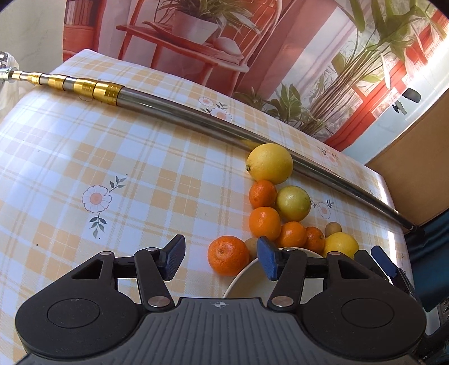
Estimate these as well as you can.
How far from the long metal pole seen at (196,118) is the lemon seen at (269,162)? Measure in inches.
4.4 inches

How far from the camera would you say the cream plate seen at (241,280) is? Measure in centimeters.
17.4 centimeters

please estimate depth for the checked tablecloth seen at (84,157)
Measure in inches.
7.7 inches

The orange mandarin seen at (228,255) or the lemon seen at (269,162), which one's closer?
the orange mandarin

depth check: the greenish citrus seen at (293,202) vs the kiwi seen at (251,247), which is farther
the greenish citrus

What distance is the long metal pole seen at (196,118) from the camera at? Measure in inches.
10.5 inches

